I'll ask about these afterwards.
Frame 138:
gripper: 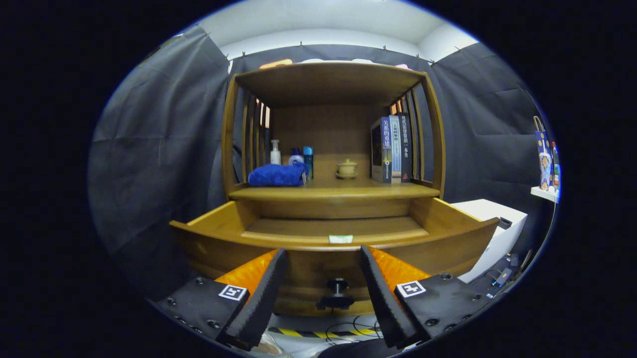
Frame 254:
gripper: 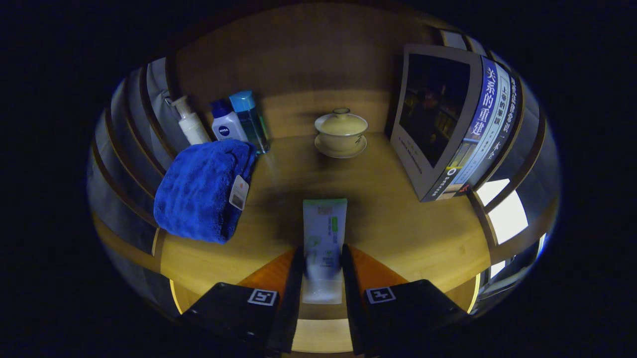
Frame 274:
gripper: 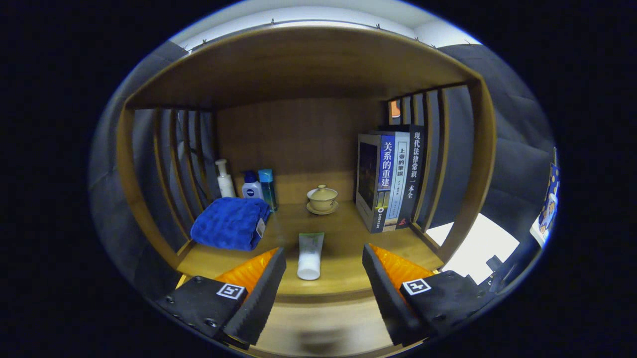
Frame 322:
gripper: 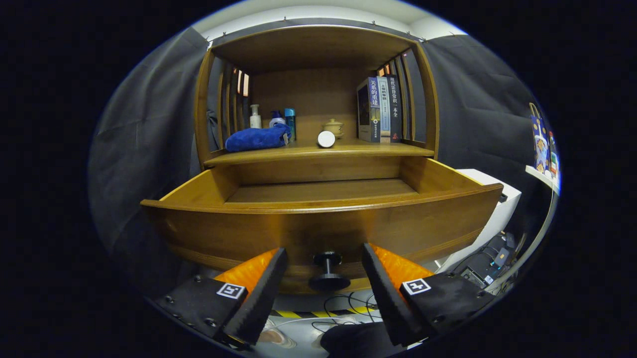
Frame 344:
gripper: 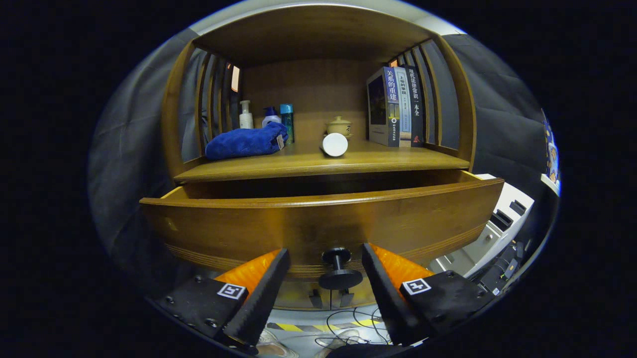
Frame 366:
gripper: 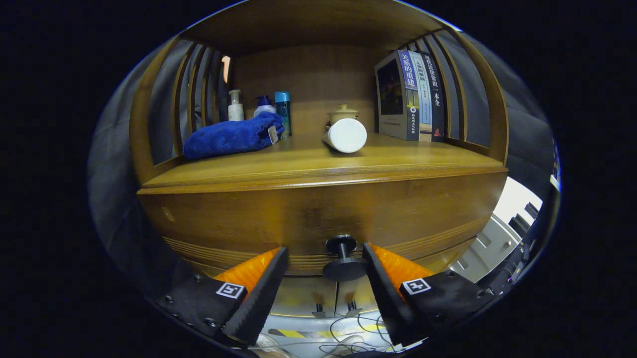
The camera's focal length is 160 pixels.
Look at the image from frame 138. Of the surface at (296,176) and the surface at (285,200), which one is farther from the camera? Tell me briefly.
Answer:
Looks like the surface at (296,176).
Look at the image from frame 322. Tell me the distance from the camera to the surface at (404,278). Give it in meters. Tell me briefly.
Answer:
About 0.080 m.
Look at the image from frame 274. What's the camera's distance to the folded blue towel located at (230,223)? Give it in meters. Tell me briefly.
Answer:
Roughly 0.322 m from the viewpoint.
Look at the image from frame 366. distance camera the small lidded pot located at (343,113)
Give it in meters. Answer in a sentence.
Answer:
The depth is 0.358 m.
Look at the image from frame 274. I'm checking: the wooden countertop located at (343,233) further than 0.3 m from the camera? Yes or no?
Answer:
Yes.
